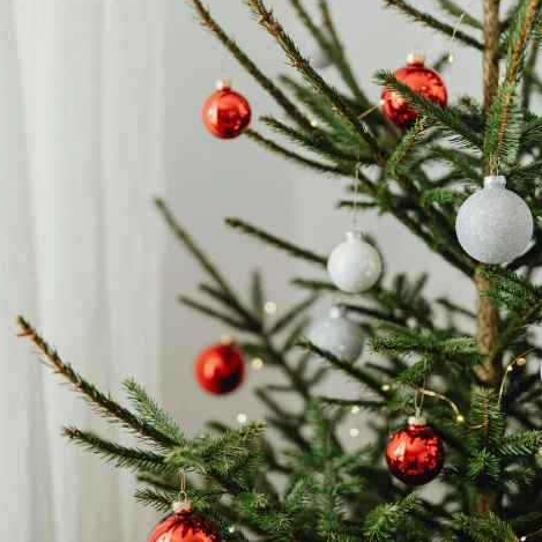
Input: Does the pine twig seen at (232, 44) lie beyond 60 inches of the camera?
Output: no
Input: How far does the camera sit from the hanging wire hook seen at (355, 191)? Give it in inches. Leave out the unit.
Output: 42.9
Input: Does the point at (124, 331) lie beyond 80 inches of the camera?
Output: no
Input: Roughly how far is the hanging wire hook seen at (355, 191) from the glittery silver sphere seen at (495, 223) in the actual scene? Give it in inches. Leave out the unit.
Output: 8.4
